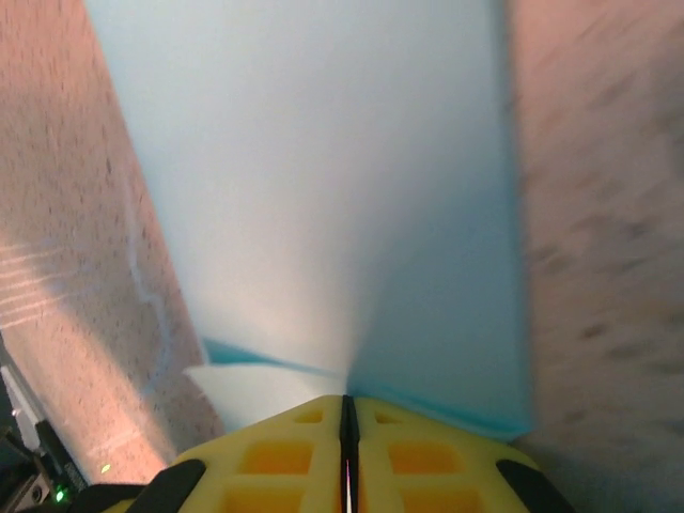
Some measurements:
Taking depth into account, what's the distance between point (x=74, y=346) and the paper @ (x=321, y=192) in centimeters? 25.4
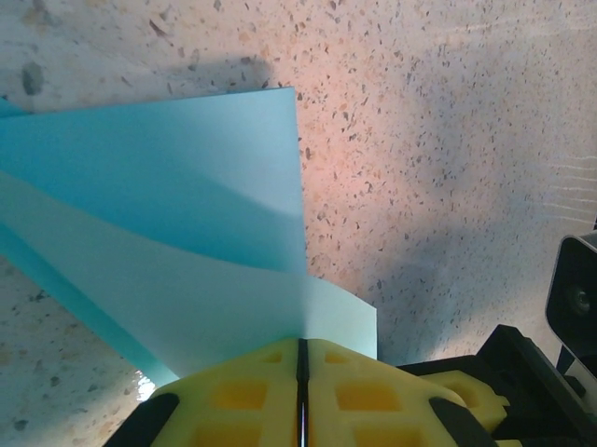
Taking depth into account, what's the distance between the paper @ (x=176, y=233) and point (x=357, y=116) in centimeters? 7.6
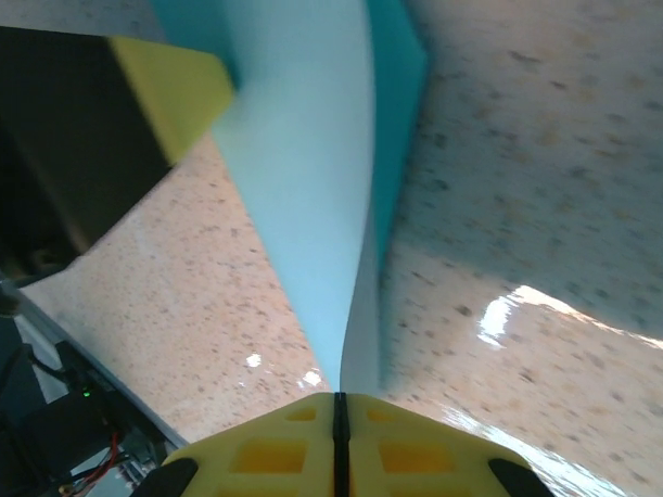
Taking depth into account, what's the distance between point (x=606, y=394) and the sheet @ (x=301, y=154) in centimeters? 10.8
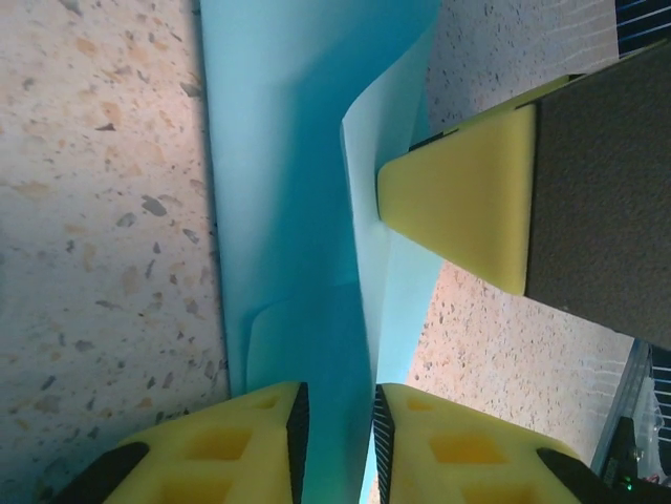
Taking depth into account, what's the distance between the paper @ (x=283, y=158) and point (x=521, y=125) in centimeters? 5.4
